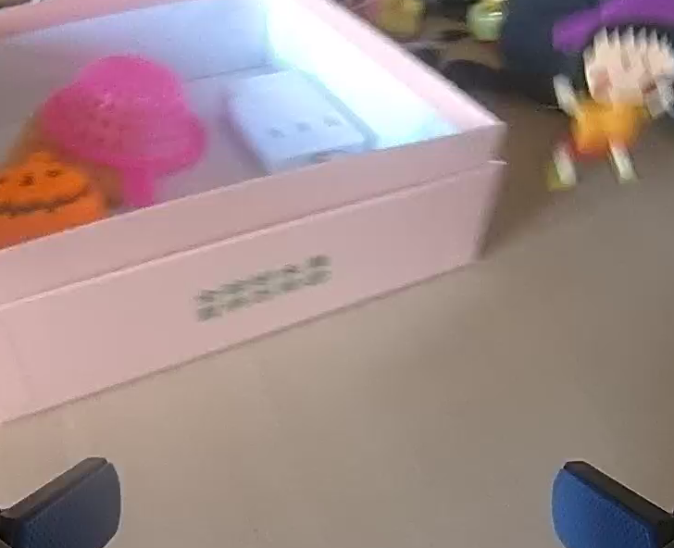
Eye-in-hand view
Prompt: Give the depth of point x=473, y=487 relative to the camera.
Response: Around 20.1 centimetres.

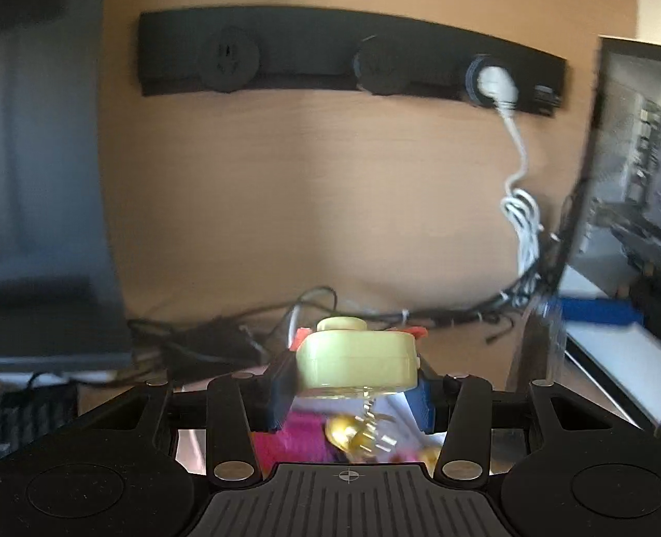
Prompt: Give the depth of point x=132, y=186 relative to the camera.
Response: Around 34.6 centimetres.

